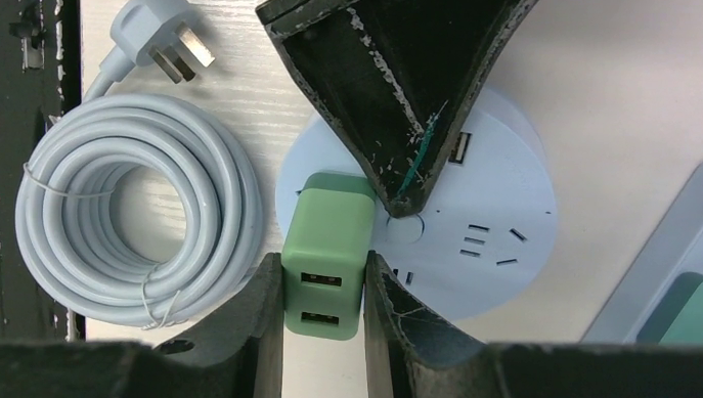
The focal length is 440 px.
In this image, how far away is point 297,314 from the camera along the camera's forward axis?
0.137 metres

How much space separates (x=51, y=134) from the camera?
7.57 inches

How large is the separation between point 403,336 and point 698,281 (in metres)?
0.174

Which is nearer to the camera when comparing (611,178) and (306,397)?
(611,178)

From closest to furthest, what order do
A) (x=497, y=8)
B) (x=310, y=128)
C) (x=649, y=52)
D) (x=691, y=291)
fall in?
(x=497, y=8) < (x=310, y=128) < (x=691, y=291) < (x=649, y=52)

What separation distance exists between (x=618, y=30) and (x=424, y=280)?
0.485 ft

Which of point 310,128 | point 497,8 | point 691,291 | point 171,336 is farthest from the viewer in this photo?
point 171,336

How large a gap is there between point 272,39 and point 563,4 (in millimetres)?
154

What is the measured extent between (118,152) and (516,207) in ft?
0.559

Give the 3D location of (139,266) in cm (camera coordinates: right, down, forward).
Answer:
(-10.7, 3.4, 21.7)

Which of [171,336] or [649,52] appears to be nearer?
[649,52]

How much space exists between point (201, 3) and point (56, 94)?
0.087 m

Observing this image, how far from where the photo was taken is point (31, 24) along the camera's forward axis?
20.8 centimetres

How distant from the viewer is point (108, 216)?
215 millimetres

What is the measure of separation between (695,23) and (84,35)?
286 mm

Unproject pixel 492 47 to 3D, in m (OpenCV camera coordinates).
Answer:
(0.037, -0.039, 0.118)

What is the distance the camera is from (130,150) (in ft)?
0.642

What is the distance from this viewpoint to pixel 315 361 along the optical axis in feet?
0.779

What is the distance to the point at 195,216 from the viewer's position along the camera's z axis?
201mm

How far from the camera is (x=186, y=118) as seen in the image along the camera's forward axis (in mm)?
203

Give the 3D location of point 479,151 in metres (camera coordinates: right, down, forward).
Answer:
(0.044, -0.016, 0.155)

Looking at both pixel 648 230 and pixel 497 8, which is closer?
pixel 497 8

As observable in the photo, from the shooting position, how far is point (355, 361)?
23.7cm
